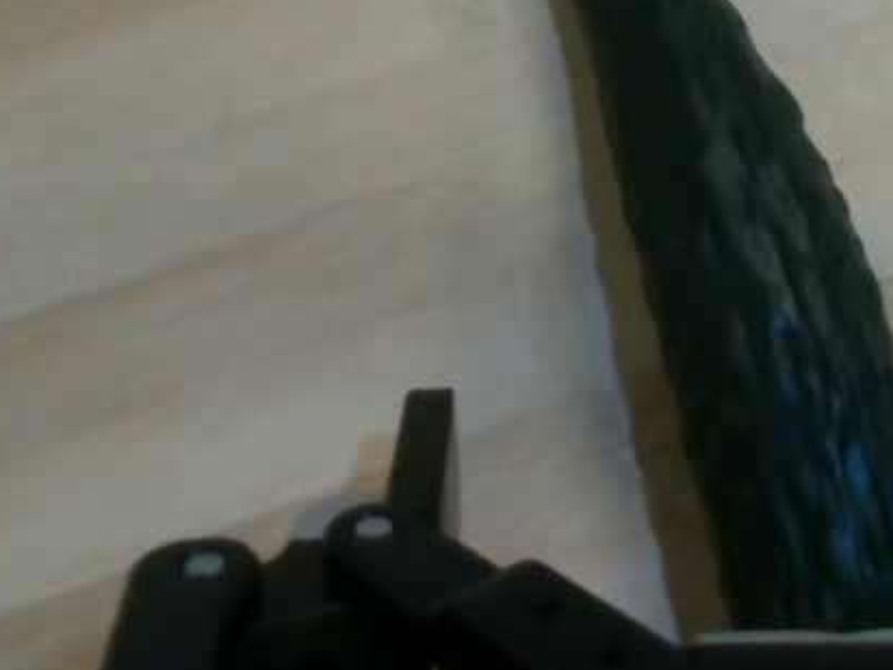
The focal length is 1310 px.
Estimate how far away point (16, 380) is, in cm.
23.1
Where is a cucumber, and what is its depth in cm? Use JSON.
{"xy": [796, 404], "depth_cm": 19.5}
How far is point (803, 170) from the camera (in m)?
0.212
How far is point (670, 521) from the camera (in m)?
0.226
